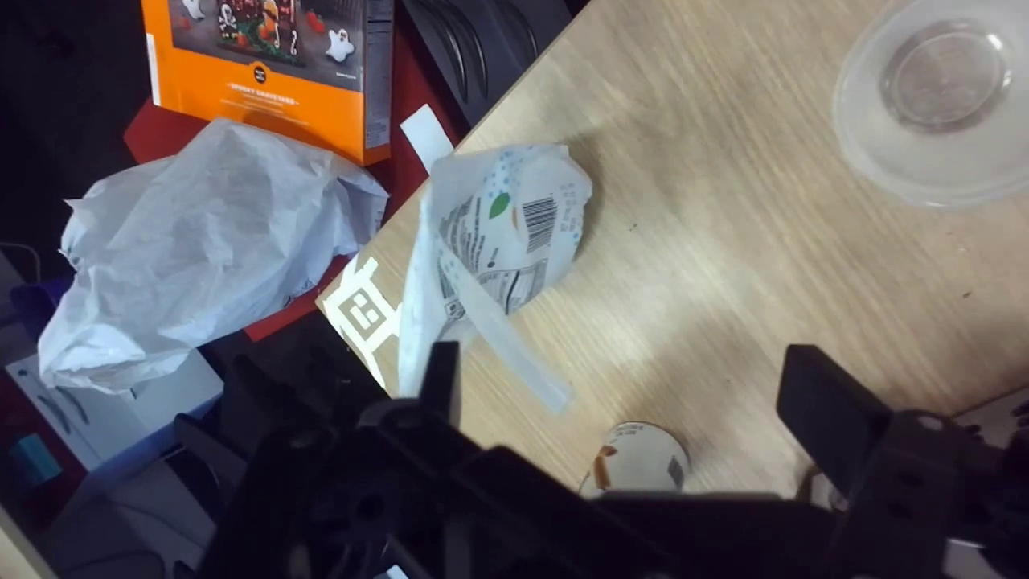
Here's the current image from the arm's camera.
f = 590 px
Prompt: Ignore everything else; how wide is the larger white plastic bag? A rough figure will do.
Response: 23 cm.

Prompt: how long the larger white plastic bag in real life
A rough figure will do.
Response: 36 cm.

